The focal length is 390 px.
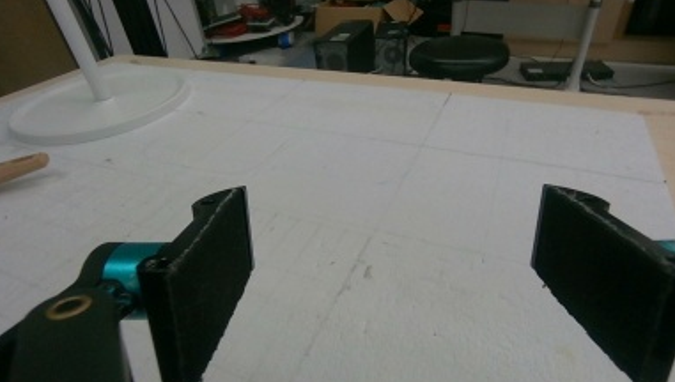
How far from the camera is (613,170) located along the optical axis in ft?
1.009

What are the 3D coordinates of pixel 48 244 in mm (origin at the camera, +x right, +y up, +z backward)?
(-218, -41, -298)

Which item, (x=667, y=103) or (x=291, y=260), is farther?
(x=667, y=103)

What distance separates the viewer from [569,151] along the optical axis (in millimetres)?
335

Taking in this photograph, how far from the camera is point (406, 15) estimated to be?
8.656 ft

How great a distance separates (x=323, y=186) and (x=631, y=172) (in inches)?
10.00

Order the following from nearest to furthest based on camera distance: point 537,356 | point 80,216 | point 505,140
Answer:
point 537,356 < point 80,216 < point 505,140

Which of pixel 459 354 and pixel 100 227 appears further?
pixel 100 227

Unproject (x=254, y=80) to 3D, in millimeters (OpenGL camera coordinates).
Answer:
(-117, 157, -552)

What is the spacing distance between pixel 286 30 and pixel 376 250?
3105 mm

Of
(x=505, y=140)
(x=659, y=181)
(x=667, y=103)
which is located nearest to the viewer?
(x=659, y=181)

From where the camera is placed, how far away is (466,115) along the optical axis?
408 millimetres

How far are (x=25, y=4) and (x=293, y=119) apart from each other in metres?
1.924

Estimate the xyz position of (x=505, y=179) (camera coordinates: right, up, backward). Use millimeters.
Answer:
(138, 9, -311)

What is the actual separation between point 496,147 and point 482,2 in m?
1.758

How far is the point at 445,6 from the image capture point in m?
2.703

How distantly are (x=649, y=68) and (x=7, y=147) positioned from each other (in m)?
2.689

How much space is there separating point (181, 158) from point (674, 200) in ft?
1.381

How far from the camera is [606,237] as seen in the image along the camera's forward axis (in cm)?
7.3

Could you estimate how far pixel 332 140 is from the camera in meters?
0.389

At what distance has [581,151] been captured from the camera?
1.094 ft

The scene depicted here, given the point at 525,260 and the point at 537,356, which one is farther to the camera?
the point at 525,260

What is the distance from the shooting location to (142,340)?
22.1 cm
